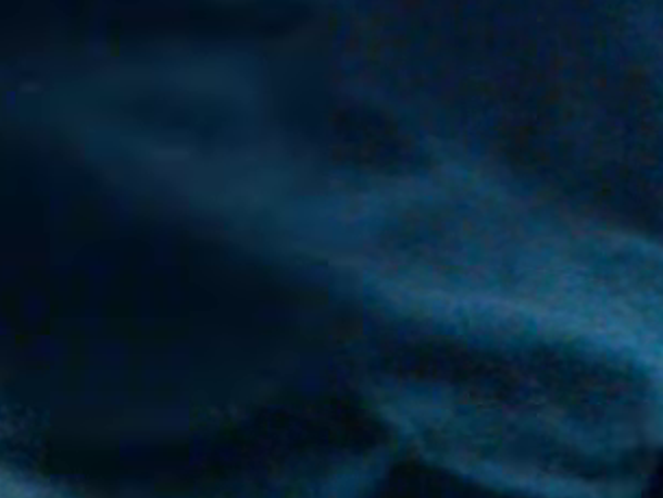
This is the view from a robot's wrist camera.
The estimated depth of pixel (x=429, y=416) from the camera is ten centimetres.
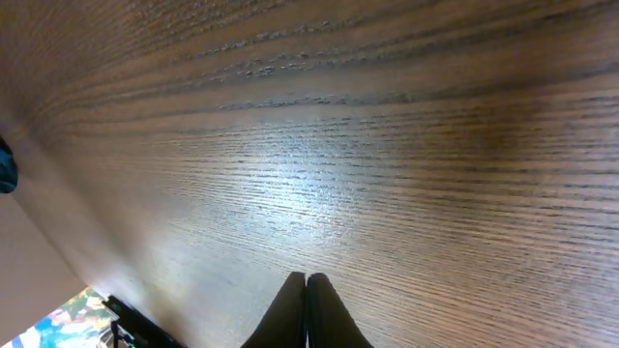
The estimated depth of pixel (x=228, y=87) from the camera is twelve centimetres.
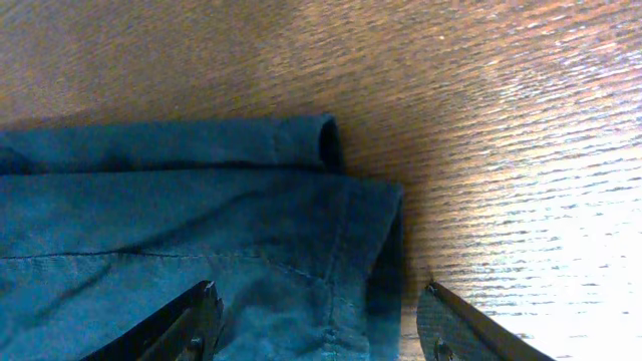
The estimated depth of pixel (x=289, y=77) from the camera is ten centimetres.
